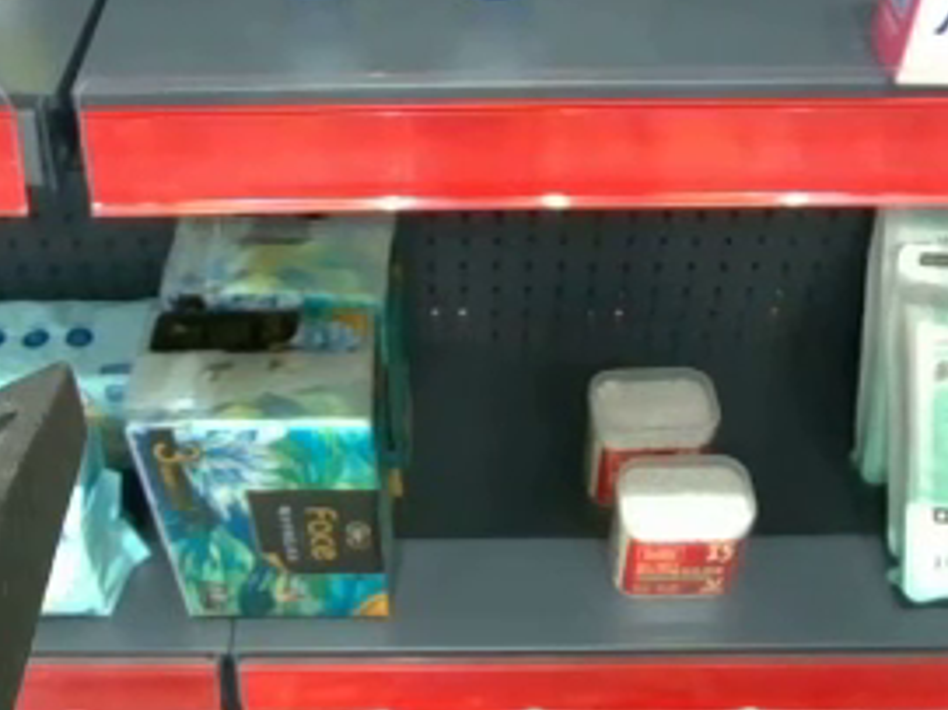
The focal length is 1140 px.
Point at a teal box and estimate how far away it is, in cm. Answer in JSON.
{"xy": [246, 421], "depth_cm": 59.4}
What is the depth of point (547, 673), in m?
0.703
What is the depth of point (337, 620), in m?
0.720
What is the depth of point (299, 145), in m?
0.427
